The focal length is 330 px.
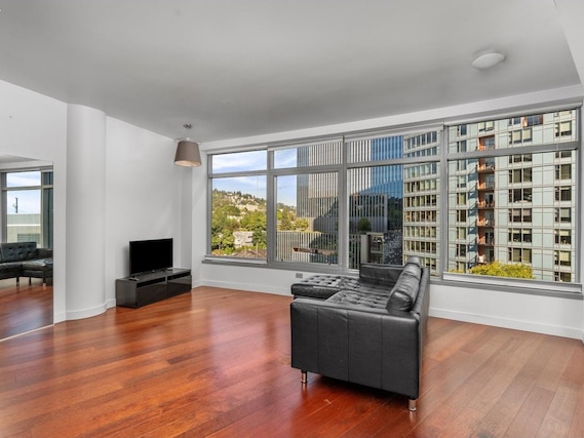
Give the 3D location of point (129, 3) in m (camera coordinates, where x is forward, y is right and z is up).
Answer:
(2.25, -1.12, 1.49)

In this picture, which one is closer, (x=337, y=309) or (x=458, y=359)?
(x=337, y=309)

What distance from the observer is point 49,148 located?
13.3ft

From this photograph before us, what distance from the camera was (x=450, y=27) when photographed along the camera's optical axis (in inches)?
103

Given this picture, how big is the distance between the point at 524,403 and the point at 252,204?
4757 millimetres

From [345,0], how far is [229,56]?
3.94ft

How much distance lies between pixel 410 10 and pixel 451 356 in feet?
9.89

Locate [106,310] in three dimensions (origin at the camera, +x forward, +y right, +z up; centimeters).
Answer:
(466, -268, -131)

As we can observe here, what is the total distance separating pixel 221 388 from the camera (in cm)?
254

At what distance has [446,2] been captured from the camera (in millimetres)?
2329

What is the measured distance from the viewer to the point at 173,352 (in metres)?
3.21

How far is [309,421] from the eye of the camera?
7.09 ft

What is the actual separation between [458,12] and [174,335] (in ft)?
13.0

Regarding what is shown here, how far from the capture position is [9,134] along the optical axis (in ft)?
11.9

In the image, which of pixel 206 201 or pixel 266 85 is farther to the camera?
pixel 206 201

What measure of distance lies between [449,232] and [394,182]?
103 centimetres

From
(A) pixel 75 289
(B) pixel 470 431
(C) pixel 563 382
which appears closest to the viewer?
(B) pixel 470 431

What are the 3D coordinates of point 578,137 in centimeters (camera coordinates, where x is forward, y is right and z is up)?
(390, 328, 93)

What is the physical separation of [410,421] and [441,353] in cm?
131

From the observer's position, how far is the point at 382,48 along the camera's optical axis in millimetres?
2945

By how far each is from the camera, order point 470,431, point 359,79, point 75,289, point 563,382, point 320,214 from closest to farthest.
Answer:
point 470,431 → point 563,382 → point 359,79 → point 75,289 → point 320,214

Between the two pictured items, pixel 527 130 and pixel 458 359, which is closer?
pixel 458 359

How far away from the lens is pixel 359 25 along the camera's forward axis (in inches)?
101
